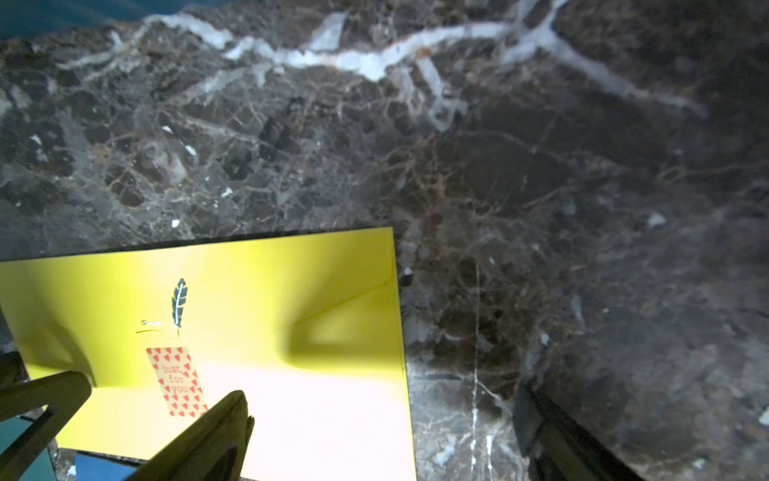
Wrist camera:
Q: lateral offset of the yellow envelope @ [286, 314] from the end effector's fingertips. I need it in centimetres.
Just about 3.9 cm left.
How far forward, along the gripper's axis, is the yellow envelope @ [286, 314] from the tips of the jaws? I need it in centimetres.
2.3 cm ahead.
